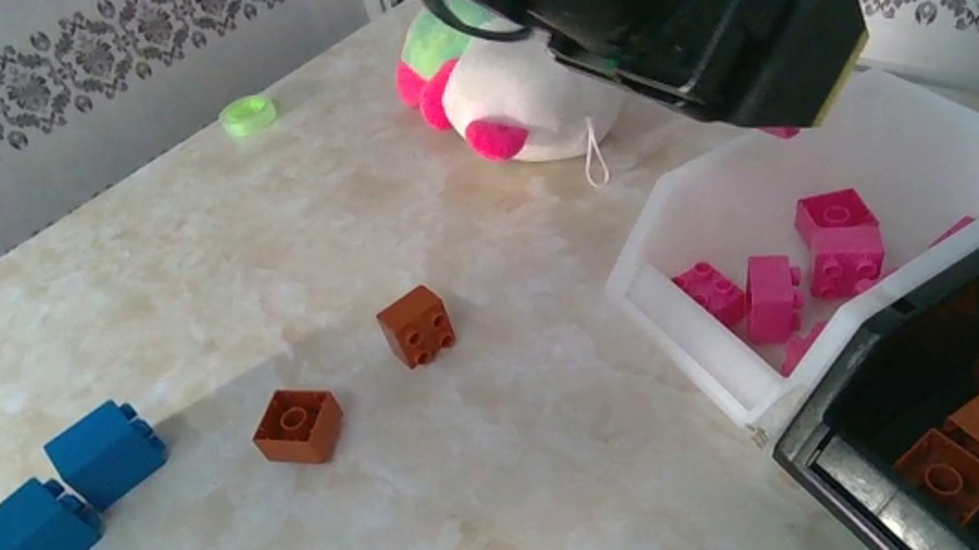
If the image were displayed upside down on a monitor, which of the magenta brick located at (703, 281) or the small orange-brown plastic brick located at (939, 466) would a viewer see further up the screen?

The small orange-brown plastic brick

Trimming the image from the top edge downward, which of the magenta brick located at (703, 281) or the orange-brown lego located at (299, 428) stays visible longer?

The orange-brown lego

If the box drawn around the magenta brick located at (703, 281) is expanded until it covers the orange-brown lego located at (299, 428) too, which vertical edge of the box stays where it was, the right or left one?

Right

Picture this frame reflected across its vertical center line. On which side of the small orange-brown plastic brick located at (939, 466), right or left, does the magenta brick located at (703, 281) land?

Right

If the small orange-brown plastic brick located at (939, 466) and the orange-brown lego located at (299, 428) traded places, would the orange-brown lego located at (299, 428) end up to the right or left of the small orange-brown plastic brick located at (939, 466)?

Right

